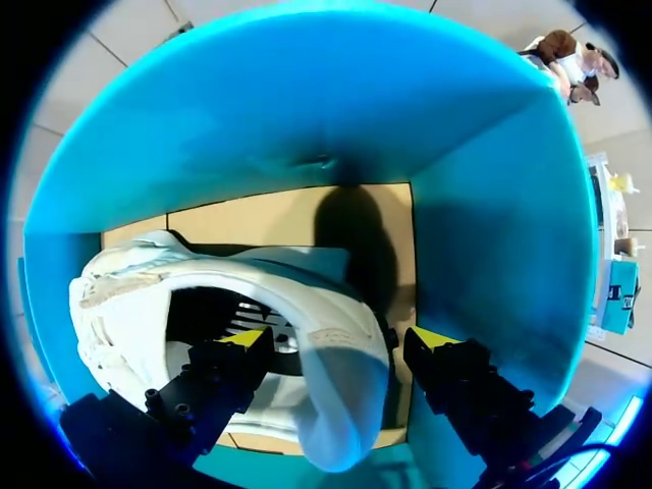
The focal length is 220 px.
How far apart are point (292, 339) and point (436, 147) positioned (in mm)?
128

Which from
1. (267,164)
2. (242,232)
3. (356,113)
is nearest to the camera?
(356,113)

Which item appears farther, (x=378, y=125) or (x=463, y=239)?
(x=463, y=239)

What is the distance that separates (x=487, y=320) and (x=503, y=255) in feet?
0.11

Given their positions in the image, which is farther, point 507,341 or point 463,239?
point 463,239

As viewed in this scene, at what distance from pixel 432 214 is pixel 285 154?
0.10m

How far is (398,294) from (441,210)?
0.08 metres

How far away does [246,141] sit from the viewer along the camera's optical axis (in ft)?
0.23

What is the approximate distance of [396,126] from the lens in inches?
2.79

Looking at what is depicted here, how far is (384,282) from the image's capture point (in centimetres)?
16.1

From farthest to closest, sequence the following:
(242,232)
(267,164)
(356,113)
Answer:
1. (242,232)
2. (267,164)
3. (356,113)

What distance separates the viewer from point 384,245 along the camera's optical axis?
16.0 cm

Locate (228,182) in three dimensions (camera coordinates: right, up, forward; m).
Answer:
(-0.068, 0.041, 0.113)

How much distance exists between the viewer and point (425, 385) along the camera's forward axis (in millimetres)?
77

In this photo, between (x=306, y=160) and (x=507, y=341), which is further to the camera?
(x=306, y=160)

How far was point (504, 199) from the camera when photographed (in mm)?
64

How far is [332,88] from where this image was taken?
0.05m

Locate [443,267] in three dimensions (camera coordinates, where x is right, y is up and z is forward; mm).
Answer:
(64, -10, 122)

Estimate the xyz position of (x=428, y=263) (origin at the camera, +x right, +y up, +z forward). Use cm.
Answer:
(6.2, -0.9, 14.2)

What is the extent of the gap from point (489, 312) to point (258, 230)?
15.6cm

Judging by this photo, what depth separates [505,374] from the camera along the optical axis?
61 mm

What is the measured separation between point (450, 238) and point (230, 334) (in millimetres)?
143

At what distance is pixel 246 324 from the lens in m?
0.11
